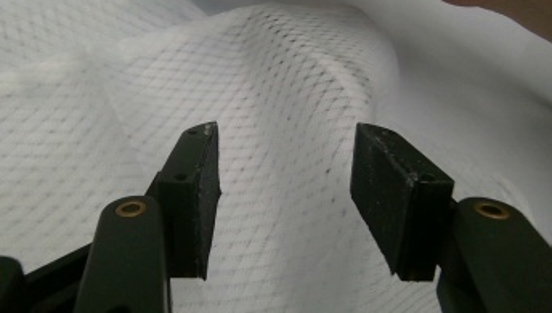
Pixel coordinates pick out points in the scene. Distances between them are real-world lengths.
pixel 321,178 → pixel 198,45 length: 103 mm
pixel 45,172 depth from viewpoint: 142 mm
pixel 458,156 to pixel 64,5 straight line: 259 mm
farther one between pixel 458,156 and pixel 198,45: pixel 458,156
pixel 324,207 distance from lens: 181 mm
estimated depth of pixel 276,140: 192 mm
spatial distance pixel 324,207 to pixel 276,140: 44 mm
